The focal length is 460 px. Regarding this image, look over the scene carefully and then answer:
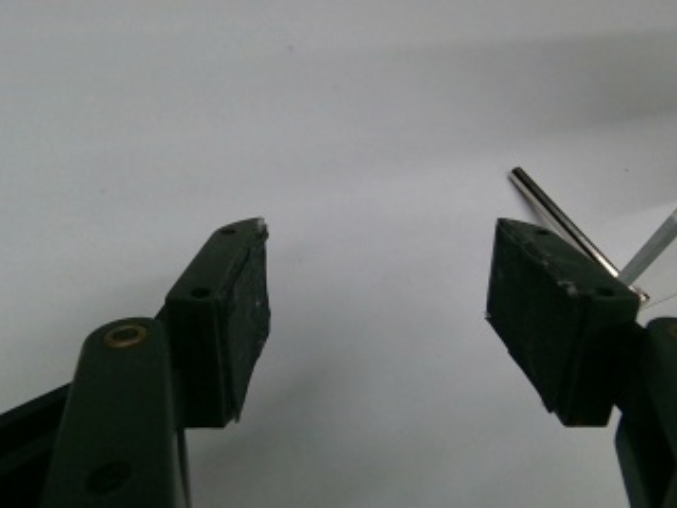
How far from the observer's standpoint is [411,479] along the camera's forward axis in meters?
0.123

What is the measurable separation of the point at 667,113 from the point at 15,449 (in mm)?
306

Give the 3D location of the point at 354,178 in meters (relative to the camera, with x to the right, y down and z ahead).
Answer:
(0.006, -0.028, 0.174)

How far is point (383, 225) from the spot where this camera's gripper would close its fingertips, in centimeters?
5.6

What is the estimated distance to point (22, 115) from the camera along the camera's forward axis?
0.159 metres

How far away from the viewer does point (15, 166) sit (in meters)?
0.148

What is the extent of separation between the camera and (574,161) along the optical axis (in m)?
0.206

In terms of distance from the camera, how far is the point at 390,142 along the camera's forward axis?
188 mm

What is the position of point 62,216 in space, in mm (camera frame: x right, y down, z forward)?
(-85, -11, 143)

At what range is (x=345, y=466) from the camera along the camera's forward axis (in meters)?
0.122

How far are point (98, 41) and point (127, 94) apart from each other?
0.104 feet

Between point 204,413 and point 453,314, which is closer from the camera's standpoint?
point 204,413

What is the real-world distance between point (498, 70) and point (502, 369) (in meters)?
0.157

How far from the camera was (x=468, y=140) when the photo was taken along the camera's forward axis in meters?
0.198

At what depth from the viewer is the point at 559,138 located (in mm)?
213

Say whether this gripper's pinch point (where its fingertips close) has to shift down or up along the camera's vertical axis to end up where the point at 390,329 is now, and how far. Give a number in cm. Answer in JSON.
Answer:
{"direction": "down", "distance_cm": 2.2}

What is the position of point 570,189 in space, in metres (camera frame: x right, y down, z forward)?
(0.100, -0.028, 0.196)

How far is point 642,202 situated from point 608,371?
161mm

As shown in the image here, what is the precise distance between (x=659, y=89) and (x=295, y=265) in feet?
0.797

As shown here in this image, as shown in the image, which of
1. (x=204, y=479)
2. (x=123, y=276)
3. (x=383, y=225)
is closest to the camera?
(x=204, y=479)

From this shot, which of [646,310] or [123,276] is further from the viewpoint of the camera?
[646,310]

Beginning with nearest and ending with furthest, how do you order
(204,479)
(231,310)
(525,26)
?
(231,310) → (204,479) → (525,26)

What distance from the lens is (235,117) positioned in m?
0.178

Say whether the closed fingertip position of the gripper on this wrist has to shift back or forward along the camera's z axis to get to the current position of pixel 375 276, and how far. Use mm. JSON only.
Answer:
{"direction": "forward", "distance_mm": 43}

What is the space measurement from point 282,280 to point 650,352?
0.334ft

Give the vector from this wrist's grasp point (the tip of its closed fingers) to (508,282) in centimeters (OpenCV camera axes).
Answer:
(2.4, 0.4, -1.4)
